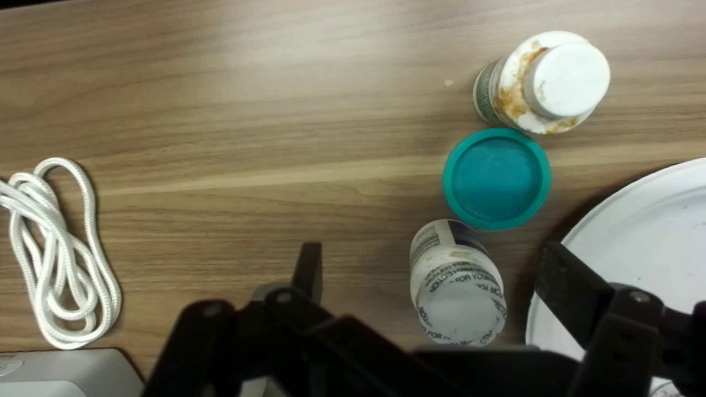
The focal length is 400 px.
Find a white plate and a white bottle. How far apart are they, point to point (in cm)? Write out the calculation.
White plate: pixel (636, 239), depth ≈ 24.6 cm
White bottle: pixel (540, 89), depth ≈ 14.9 cm
Difference in the image plane ≈ 12.1 cm
Depth difference = 24.6 - 14.9 = 9.7 cm
Total distance = √(difference in the image plane² + depth difference²) = √(12.1² + 9.7²) = 15.5 cm
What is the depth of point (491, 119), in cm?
21.9
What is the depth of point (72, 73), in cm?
27.5
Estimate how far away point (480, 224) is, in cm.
20.3
